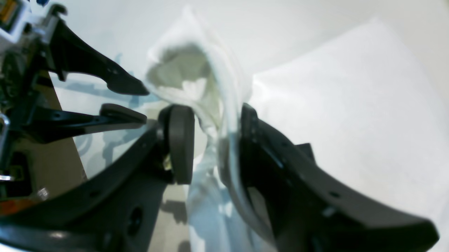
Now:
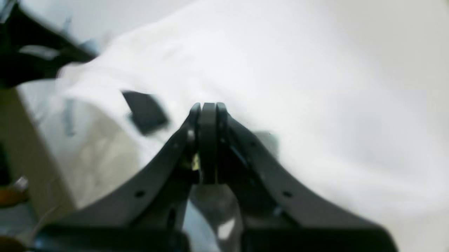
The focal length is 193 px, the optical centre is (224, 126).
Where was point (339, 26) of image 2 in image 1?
[404, 79]
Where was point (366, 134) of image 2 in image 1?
[441, 201]
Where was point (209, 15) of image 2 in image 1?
[257, 59]
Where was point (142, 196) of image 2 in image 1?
on the gripper
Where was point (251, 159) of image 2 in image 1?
on the gripper
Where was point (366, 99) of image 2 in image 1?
[439, 161]
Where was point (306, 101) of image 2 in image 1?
[367, 157]
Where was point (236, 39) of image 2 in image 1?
[287, 85]
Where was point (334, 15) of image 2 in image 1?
[398, 66]
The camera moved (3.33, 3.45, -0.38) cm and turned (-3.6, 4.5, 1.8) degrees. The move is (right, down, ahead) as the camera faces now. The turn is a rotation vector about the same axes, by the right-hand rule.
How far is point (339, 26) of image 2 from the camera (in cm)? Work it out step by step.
In image 1: (404, 79)
Lens distortion: small
With the camera's turn undone = (404, 79) rotated by (3.6, -4.5, -1.8) degrees = (379, 64)
Shift in x = 379 - 339 = 40 px
Pixels from centre = 379 - 224 = 155 px
Depth = (focal length * move right - pixels from centre * move ahead) / shift = (193 * 3.33 - 155 * (-0.38)) / 40 = (642.69 - (-58.9)) / 40 = 701.59 / 40 = 17.5 cm
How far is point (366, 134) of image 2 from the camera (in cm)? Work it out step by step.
In image 1: (441, 201)
Lens distortion: too large to triangulate
Estimated depth ~ 15.7 cm
